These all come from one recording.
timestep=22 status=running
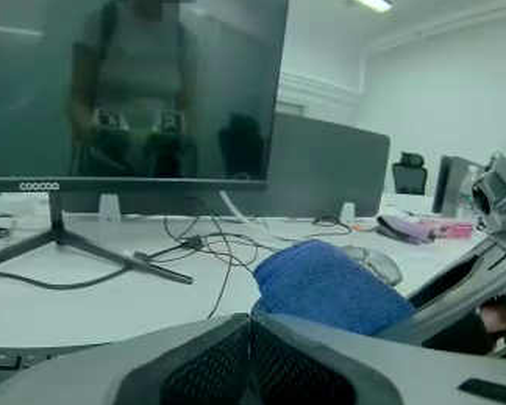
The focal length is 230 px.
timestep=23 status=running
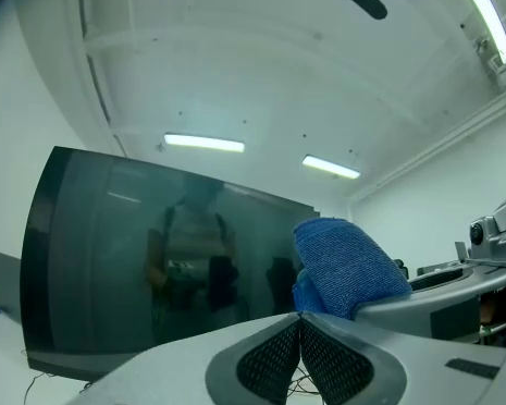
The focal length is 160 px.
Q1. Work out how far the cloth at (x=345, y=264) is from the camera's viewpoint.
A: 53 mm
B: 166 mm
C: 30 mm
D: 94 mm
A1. D

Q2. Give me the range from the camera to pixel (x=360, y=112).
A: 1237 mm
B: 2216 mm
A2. B

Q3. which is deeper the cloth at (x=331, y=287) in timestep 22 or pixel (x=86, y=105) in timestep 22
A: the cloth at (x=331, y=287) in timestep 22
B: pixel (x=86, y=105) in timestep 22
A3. B

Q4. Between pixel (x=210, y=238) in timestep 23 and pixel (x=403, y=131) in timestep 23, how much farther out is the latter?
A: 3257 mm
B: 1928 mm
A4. B

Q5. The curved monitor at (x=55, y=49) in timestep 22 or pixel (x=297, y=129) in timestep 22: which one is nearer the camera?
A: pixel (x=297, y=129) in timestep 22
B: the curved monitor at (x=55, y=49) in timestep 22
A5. B

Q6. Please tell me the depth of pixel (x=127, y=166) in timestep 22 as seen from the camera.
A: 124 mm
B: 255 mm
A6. B

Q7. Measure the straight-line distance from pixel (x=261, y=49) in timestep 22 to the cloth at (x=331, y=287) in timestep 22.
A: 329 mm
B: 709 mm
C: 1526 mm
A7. A

